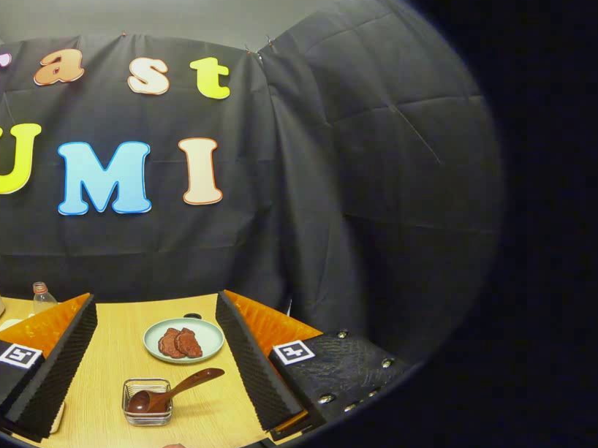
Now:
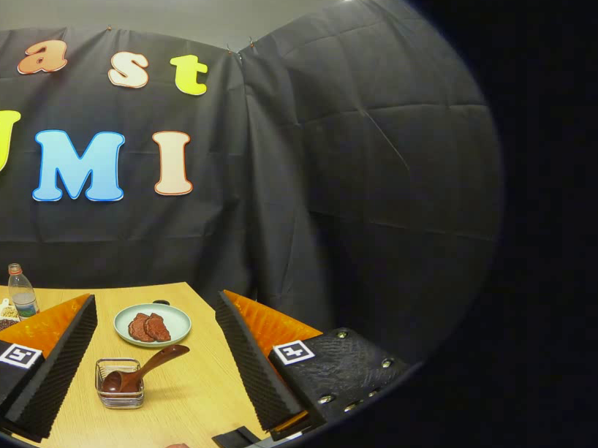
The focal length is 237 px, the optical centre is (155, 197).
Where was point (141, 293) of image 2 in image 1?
[172, 307]
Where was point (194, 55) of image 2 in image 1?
[214, 58]
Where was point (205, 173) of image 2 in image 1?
[234, 180]
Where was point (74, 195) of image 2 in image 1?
[100, 208]
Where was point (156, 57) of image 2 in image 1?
[174, 61]
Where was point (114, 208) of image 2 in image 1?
[142, 220]
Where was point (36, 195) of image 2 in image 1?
[61, 209]
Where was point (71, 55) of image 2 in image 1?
[87, 64]
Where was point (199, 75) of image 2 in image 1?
[221, 78]
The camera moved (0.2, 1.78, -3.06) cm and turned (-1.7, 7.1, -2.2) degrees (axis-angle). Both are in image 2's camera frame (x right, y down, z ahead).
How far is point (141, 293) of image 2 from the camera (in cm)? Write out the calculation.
In image 1: (172, 307)
Lens distortion: too large to triangulate
Depth ≈ 71.8 cm
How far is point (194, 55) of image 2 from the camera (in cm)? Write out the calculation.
In image 1: (214, 58)
Lens distortion: too large to triangulate
Depth ≈ 102.7 cm
